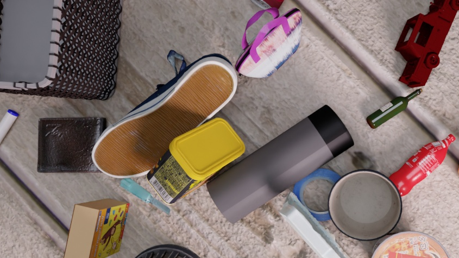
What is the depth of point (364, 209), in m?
0.78
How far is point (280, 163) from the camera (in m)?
0.79
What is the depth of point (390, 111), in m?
0.83
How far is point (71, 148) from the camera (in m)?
0.86
